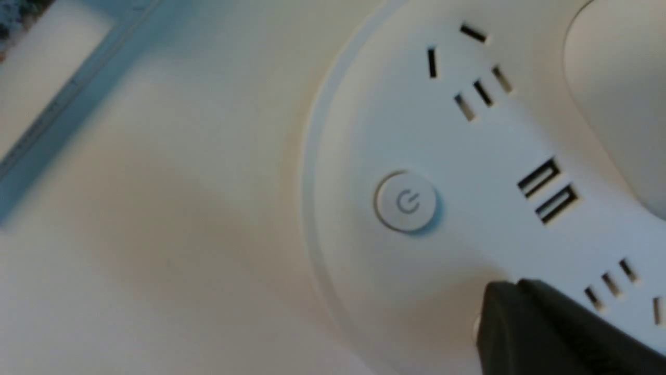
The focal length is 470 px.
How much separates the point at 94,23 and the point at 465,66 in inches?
4.05

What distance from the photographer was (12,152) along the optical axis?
0.133m

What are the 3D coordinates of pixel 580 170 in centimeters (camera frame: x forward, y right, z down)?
(12.0, 6.3, -0.6)

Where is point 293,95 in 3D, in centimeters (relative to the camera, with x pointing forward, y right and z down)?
(14.4, -1.2, -3.0)

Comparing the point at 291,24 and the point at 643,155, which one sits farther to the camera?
the point at 291,24

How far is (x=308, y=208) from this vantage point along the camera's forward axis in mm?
117

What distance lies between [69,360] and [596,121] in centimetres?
15.6

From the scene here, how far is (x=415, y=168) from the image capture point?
0.377 ft

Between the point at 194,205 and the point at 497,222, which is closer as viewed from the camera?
the point at 497,222

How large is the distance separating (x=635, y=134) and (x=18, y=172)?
15.9 centimetres

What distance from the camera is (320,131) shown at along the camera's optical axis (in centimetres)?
11.6

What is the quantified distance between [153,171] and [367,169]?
2.61 inches

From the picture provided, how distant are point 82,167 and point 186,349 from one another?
61 mm

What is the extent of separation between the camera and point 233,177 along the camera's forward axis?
0.466 feet

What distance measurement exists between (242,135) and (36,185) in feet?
0.197

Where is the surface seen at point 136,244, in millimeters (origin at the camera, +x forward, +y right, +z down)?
(139, -58, 15)

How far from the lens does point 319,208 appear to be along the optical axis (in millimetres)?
116

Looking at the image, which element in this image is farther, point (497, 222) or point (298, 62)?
point (298, 62)

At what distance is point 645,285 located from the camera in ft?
0.402

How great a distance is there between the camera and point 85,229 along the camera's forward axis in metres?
0.138

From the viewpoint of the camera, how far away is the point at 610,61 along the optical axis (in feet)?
0.344
